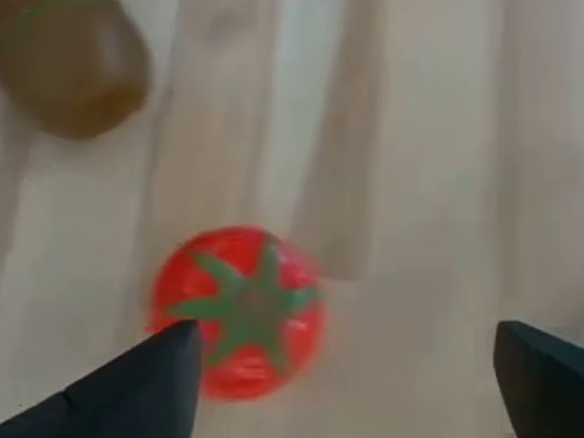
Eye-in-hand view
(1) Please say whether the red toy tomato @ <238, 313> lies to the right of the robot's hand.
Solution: no
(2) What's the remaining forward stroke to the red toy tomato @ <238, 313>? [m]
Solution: 0.04 m
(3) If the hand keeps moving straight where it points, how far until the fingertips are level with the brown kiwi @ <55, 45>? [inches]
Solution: 4 in
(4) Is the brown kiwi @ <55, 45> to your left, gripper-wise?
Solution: yes
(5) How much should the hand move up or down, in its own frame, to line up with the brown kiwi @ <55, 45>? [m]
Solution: 0.06 m up
